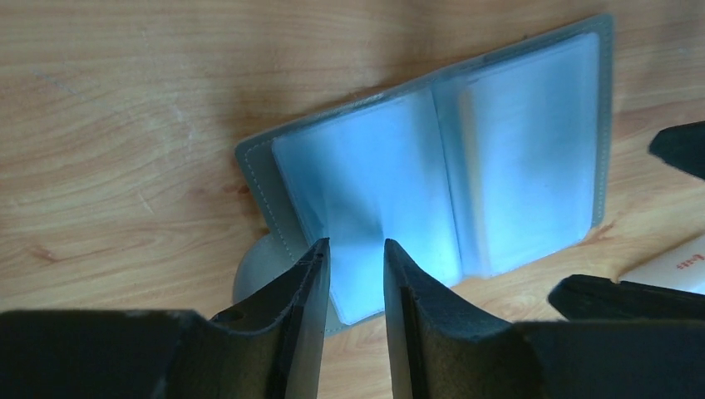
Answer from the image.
depth from camera for point (525, 100)
I'd say 0.136 m.
How far from the camera would you say point (613, 106) is?
Somewhere near 0.166 m.
Camera-to-point (341, 106) range?
0.134 m or so.
